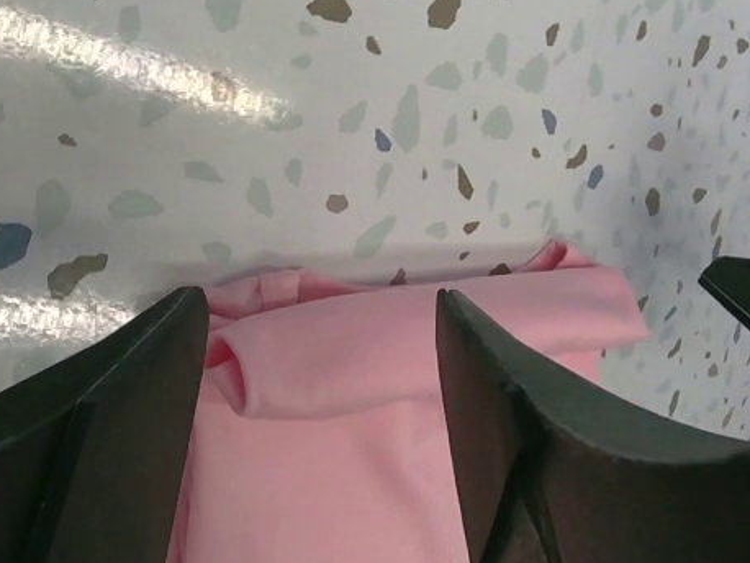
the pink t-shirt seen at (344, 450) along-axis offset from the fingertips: 1.1 centimeters
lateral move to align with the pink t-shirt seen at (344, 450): 0.4 centimeters to the right
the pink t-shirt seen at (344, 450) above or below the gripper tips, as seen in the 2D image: below
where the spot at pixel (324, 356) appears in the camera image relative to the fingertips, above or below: below
